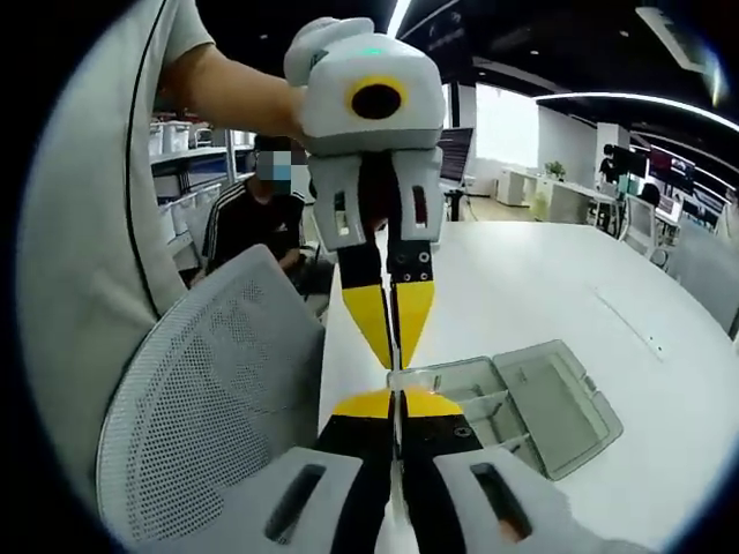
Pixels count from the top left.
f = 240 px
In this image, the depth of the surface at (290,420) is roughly 0.23 m.
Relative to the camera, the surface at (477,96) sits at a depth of 3.45 m.
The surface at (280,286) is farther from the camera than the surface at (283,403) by 0.07 m.
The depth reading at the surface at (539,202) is 3.31 m.
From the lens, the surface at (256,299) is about 0.27 m away.
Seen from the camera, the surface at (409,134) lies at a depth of 0.11 m.
